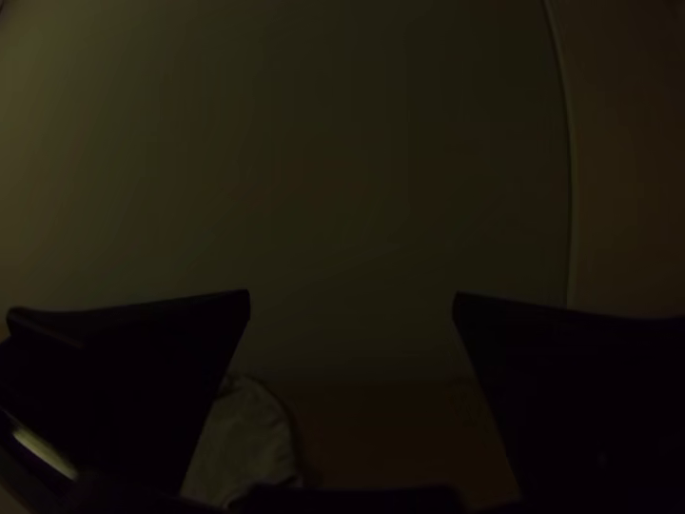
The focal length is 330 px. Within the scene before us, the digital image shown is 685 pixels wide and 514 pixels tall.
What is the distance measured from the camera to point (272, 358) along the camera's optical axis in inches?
23.04

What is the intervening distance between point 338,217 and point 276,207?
10.9 centimetres

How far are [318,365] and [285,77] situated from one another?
53.5cm

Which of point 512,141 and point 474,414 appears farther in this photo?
point 512,141

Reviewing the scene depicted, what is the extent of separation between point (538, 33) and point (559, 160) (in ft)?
1.06

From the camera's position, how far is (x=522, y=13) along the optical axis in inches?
20.89

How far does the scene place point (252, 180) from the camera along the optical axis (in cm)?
54.7

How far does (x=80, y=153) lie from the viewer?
1.684 ft

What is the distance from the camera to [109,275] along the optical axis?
1.808 feet

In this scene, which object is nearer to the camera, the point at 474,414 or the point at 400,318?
the point at 474,414

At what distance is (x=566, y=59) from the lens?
540 millimetres

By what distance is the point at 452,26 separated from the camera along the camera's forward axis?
20.83 inches

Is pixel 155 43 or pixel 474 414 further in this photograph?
pixel 155 43

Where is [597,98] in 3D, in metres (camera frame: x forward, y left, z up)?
(0.544, -0.626, 0.364)

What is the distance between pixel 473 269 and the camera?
0.59 m

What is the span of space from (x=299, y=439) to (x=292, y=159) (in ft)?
1.47

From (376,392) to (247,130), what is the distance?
50.8 cm

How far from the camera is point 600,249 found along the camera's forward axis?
600 millimetres

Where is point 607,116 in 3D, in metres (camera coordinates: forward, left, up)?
(0.547, -0.651, 0.320)

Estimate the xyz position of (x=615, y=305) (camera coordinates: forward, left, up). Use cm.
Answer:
(61.3, -68.7, -15.0)

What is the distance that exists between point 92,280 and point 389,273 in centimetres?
61.8
